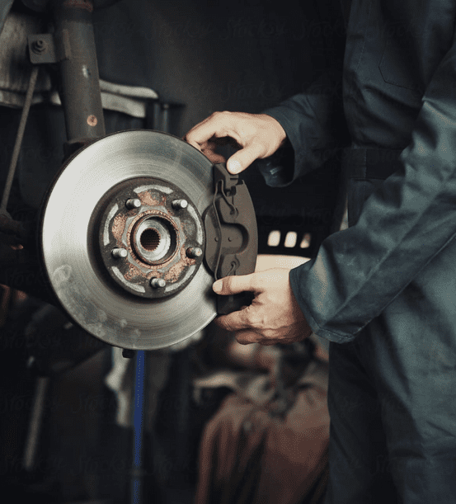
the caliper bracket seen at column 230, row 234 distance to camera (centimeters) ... 108
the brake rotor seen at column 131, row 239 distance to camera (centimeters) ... 101
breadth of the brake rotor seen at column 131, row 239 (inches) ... 11
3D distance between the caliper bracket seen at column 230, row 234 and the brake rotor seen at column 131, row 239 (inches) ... 6
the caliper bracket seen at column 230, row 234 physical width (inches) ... 3
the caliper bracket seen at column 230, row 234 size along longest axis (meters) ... 0.21
